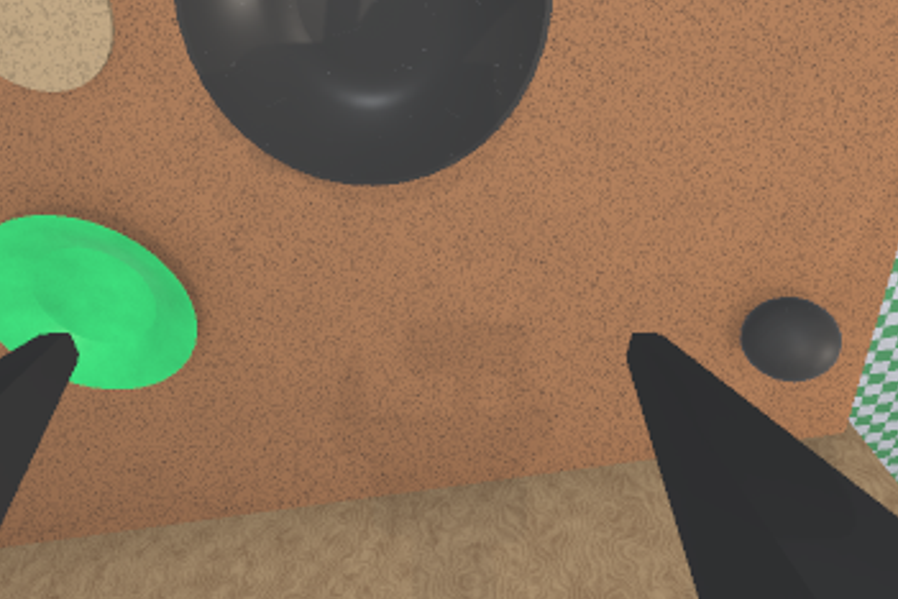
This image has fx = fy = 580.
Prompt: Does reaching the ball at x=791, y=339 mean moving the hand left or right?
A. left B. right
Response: B

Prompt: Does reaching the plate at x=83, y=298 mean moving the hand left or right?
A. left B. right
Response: A

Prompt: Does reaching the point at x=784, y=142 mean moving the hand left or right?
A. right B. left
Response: A

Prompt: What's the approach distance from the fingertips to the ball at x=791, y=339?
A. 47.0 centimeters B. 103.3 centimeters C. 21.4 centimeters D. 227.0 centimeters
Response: C

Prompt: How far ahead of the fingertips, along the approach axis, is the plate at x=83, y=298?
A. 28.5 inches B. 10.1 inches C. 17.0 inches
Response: B

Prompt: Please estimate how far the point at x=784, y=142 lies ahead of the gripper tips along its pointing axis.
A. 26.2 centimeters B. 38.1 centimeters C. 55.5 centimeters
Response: A

